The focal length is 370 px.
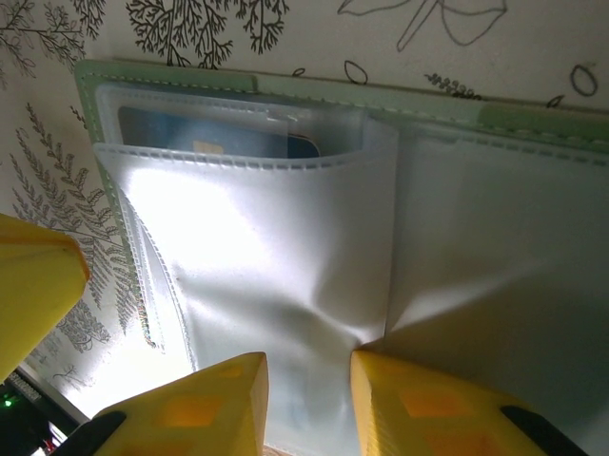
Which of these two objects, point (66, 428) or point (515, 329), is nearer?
point (515, 329)

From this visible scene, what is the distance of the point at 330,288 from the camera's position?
81 millimetres

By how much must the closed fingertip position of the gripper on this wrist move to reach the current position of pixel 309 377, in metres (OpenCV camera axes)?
(-0.001, 0.006, 0.009)

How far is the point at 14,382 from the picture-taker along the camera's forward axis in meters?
0.33

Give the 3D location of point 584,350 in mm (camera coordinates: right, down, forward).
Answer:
(49, 22, 65)

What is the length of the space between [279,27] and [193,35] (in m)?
0.02

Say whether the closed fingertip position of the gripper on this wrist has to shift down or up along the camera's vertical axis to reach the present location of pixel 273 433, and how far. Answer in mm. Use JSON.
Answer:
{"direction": "down", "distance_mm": 37}

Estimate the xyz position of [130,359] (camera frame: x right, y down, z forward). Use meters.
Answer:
(-0.087, 0.065, 0.181)

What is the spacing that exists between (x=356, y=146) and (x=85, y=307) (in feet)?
0.58

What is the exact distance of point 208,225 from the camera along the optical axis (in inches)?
3.56

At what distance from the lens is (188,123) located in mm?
79

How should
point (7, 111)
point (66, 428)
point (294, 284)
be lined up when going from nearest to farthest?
point (294, 284) → point (7, 111) → point (66, 428)

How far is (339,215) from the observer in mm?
72

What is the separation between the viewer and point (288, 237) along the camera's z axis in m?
0.08

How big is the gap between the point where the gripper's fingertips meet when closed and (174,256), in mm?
49

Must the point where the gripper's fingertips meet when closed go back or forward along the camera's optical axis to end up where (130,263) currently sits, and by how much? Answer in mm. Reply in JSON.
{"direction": "forward", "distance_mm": 47}

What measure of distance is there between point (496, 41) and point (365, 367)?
0.214 feet

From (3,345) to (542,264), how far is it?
0.383 feet

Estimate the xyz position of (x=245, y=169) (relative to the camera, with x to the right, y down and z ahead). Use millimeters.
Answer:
(-13, -12, 75)

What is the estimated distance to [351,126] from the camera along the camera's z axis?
67 mm

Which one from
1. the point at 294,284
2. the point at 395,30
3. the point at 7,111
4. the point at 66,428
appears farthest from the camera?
the point at 66,428

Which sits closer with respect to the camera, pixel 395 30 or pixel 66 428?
pixel 395 30

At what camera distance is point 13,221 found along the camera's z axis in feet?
0.37

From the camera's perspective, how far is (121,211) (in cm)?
12.9

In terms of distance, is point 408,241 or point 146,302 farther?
point 146,302
